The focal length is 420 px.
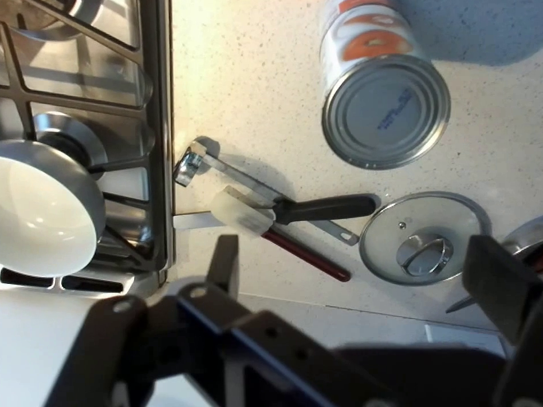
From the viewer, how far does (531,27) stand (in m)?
0.42

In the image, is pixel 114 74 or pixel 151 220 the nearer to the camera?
pixel 114 74

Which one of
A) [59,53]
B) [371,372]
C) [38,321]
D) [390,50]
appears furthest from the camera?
[38,321]

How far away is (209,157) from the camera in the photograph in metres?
0.53

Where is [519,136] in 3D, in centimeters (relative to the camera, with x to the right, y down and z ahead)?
(28.8, -7.8, 48.9)

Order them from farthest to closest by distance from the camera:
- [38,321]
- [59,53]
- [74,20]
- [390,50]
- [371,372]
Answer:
[38,321] → [59,53] → [74,20] → [390,50] → [371,372]

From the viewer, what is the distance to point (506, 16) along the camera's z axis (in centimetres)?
41.3

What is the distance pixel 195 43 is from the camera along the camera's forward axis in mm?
450

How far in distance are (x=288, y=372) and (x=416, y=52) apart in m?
0.21

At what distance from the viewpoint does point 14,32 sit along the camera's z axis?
1.556 ft

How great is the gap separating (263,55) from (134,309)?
1.297 feet

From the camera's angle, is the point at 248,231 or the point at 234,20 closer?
the point at 234,20

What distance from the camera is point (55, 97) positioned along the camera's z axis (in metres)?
0.46

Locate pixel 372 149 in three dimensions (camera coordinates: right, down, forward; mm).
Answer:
(64, -34, 265)

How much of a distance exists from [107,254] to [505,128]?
55.1 cm

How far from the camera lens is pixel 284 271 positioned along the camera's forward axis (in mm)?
661

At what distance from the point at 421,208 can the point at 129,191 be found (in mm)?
398

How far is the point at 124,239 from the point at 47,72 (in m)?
0.23

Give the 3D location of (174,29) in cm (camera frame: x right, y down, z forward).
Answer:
(-10.2, -18.3, 44.3)

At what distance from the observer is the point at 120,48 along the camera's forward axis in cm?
41.5

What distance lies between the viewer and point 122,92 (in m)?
0.52

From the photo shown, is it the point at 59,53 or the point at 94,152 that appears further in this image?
the point at 94,152

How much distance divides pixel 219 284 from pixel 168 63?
0.39 m
